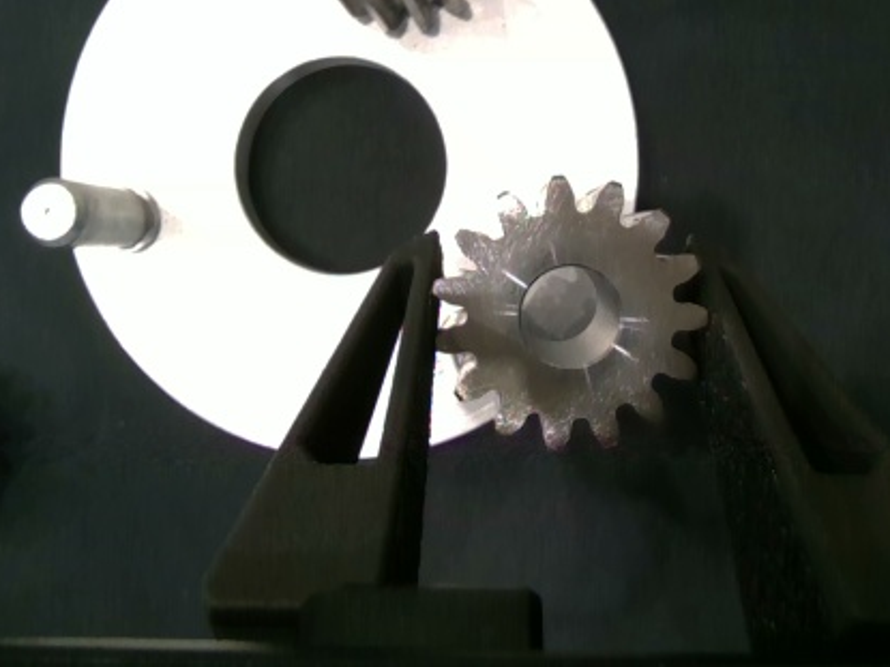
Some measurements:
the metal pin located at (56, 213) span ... 28 mm
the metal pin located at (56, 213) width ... 12 mm
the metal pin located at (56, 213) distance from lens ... 138 mm
